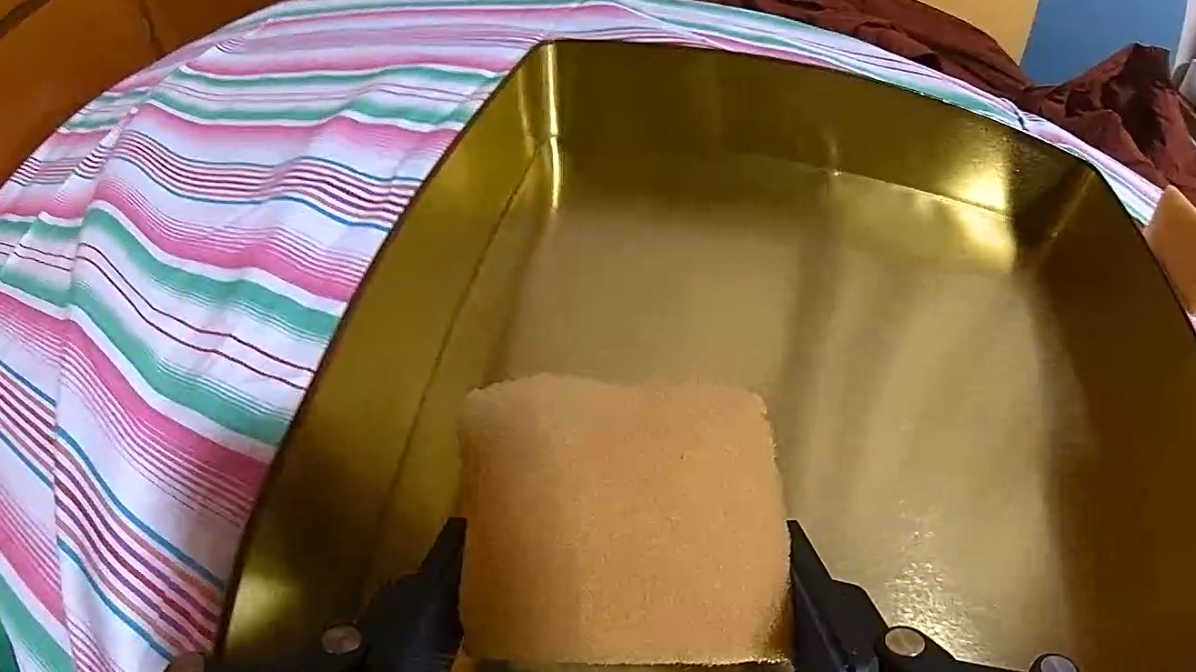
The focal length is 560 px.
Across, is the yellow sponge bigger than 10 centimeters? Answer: nope
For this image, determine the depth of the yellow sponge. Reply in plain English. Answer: About 9.6 centimeters.
